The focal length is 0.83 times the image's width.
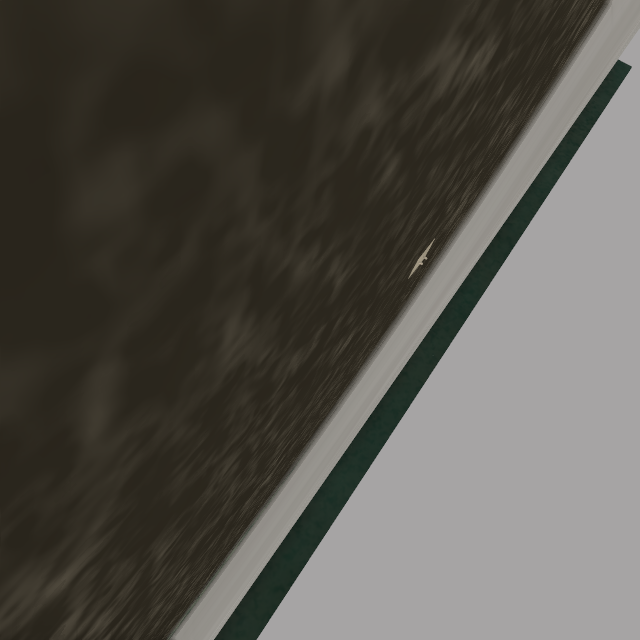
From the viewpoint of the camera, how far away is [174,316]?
254mm

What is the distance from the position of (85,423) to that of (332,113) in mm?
190

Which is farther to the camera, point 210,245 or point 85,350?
point 210,245

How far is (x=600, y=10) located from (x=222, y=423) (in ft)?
4.607

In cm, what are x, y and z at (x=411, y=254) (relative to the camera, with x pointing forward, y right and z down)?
(94.8, 16.1, -11.6)

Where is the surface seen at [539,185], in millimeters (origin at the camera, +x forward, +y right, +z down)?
(2712, 1108, -679)

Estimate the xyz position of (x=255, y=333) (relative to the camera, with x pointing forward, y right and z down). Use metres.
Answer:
(0.391, -0.047, 0.010)

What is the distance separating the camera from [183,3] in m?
0.142

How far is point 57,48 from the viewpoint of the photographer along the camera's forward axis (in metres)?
0.118

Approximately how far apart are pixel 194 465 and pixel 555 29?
0.801 m

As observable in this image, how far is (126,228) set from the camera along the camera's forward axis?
7.08 inches

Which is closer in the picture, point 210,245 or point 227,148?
point 227,148

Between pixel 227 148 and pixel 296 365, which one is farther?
pixel 296 365

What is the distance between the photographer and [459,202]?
1137 millimetres

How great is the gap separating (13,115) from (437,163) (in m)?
0.558

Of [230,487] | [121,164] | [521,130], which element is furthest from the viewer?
[521,130]

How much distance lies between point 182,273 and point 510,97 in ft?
2.501

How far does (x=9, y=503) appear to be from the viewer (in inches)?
8.83

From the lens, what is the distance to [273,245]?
1.025 ft

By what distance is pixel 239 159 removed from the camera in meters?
0.218

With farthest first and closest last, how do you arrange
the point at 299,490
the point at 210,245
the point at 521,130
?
the point at 521,130, the point at 210,245, the point at 299,490

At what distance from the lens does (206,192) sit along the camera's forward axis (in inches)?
8.29

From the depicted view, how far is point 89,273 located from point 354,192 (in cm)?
25.1
